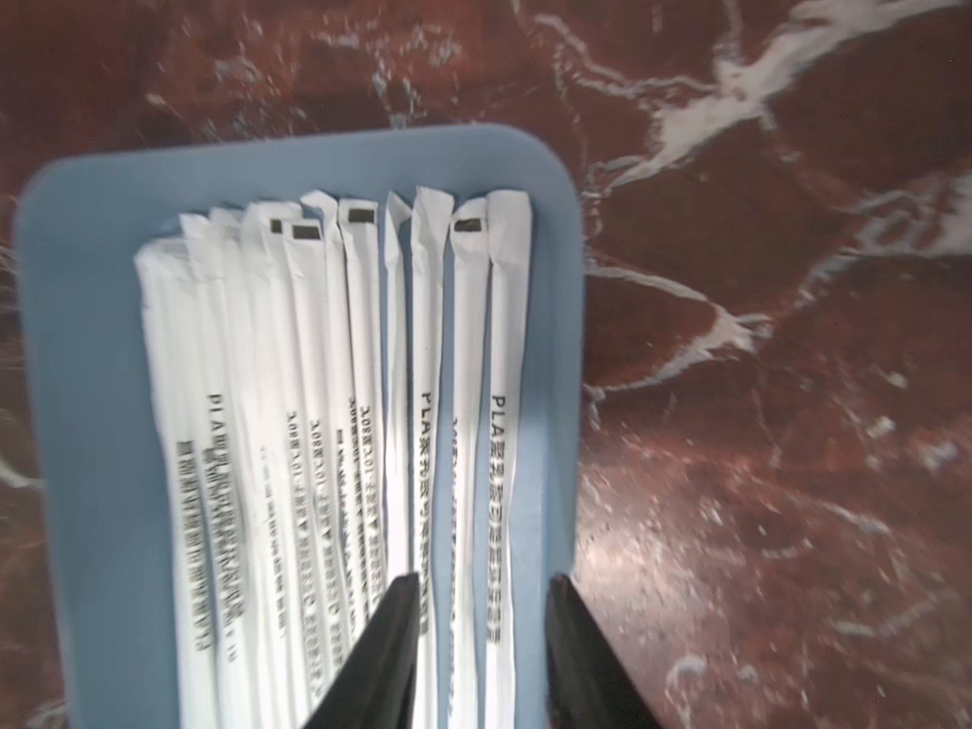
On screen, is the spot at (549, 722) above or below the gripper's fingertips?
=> The spot at (549, 722) appears below the gripper's fingertips in the shot.
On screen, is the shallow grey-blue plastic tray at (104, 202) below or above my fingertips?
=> In the picture, the shallow grey-blue plastic tray at (104, 202) is above the fingertips.
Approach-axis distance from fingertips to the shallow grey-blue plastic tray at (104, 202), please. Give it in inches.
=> 4.1 inches ahead.
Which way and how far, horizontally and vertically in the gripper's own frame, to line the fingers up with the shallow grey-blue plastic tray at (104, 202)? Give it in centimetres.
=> Shift 14.7 centimetres to the left and 6.8 centimetres up.
